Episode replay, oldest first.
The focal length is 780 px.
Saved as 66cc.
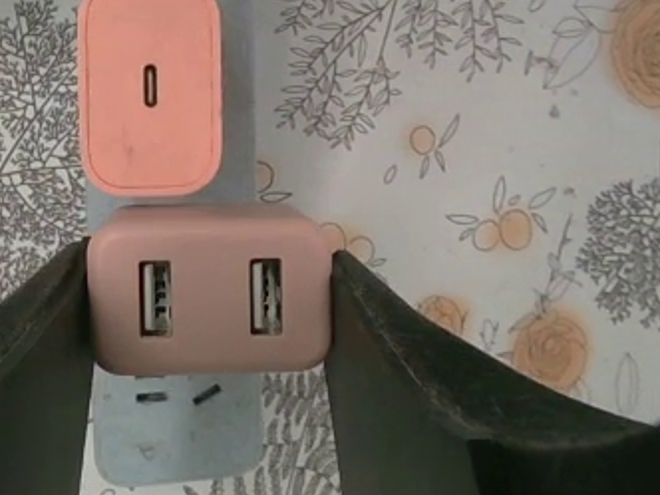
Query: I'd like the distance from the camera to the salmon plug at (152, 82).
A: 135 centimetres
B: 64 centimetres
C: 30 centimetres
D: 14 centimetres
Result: D
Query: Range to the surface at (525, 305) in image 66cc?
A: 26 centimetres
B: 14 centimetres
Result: A
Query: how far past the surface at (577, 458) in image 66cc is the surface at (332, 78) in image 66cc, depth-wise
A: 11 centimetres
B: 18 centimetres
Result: B
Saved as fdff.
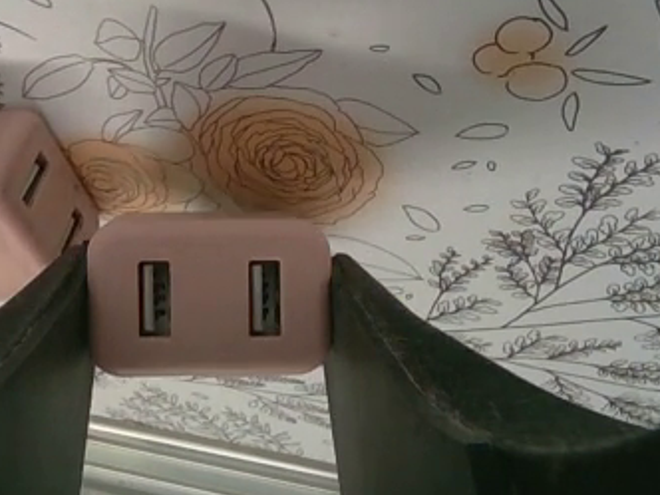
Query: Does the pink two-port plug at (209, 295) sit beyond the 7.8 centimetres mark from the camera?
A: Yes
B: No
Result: A
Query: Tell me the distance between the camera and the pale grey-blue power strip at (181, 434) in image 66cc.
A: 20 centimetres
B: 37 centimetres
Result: A
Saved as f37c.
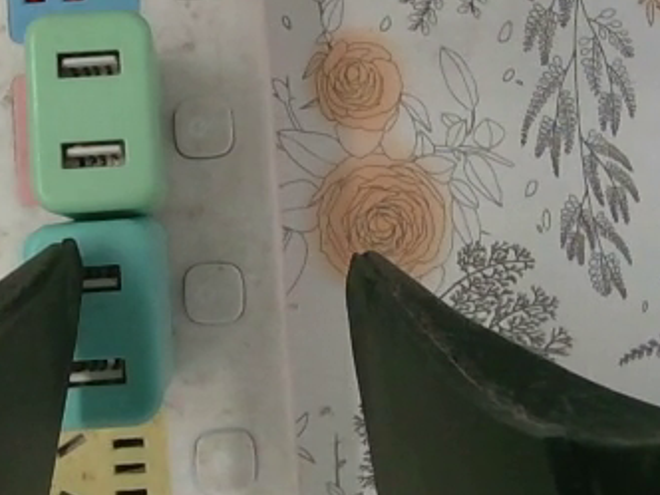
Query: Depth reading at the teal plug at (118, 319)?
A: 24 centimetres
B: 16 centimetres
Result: B
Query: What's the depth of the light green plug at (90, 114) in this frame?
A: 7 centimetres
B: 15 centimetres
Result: B
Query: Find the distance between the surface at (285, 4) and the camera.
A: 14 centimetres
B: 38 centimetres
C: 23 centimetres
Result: C
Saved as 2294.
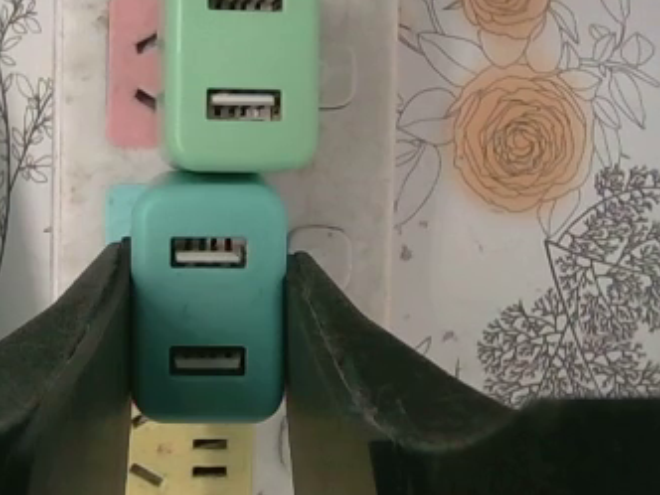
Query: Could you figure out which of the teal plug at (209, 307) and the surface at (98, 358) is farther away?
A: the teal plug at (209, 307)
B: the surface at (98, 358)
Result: A
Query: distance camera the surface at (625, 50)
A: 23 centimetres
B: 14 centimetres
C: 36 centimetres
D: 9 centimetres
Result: A
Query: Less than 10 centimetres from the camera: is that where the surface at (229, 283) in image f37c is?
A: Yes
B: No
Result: B
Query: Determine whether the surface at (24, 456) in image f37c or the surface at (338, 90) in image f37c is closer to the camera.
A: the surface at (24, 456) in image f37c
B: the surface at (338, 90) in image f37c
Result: A
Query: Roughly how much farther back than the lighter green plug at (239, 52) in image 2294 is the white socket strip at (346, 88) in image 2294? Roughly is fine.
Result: 5 centimetres.
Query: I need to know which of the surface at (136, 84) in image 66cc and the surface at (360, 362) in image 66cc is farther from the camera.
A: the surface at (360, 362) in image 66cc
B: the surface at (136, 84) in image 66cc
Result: B
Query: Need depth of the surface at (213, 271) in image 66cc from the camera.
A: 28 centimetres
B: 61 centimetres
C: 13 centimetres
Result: C
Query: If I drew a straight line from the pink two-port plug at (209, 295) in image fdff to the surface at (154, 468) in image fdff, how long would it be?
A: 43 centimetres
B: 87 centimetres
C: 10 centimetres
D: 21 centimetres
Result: D
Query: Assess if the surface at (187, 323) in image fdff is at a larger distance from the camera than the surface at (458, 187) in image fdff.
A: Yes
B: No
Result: B
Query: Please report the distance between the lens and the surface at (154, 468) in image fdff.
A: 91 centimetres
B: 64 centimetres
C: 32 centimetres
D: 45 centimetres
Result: C
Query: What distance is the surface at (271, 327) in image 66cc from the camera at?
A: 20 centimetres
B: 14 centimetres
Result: B
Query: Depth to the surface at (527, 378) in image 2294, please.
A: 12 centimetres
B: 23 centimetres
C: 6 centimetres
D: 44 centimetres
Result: B
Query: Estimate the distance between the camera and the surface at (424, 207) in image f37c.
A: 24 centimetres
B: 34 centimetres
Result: A
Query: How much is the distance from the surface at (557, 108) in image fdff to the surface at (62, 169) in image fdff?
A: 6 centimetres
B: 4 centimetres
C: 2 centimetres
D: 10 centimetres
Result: D
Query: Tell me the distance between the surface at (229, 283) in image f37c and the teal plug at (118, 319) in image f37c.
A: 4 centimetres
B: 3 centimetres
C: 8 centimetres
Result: A
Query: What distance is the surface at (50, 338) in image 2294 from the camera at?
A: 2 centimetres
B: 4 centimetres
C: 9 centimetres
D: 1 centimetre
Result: C
